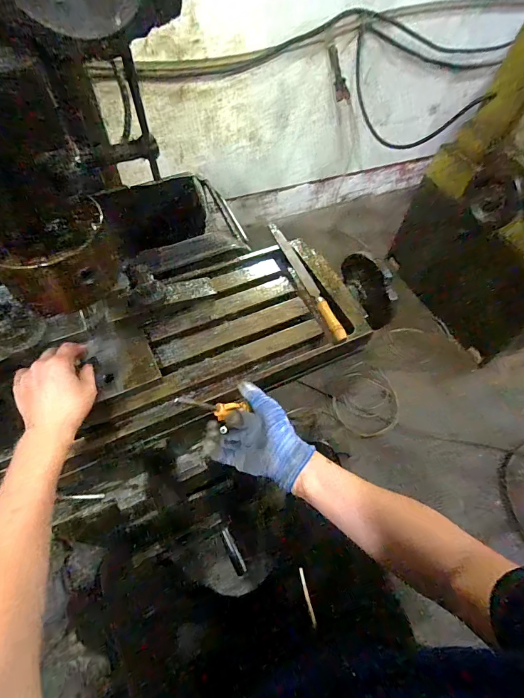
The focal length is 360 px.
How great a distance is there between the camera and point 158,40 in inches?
46.99

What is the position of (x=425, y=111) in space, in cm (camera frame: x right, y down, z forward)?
(84.8, -122.8, 184.2)

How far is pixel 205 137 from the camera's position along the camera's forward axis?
153.5 centimetres

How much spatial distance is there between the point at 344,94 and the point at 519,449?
5.318 ft

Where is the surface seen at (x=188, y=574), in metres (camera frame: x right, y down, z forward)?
(-0.118, 0.364, 0.573)

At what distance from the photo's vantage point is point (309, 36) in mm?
1322

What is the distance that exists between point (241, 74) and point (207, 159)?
0.349m

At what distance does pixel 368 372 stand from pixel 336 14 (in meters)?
1.312

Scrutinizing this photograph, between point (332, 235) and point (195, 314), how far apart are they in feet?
3.418

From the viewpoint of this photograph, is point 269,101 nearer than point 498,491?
No

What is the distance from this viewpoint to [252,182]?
1797 millimetres

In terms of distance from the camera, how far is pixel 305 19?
1.269 m

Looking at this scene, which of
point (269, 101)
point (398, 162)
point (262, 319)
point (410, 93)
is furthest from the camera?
point (398, 162)

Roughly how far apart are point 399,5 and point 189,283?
5.364 ft

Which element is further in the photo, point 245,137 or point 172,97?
point 245,137

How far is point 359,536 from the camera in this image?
1.292ft

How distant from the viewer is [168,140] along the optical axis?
1.478m

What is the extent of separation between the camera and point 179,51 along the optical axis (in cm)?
124.9

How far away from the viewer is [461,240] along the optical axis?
1280mm

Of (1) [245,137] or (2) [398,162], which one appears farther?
(2) [398,162]

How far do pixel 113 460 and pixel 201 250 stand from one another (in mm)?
376

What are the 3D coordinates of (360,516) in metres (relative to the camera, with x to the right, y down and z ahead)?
(0.110, 0.188, 0.399)

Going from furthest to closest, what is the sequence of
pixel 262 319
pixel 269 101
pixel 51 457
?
pixel 269 101
pixel 262 319
pixel 51 457
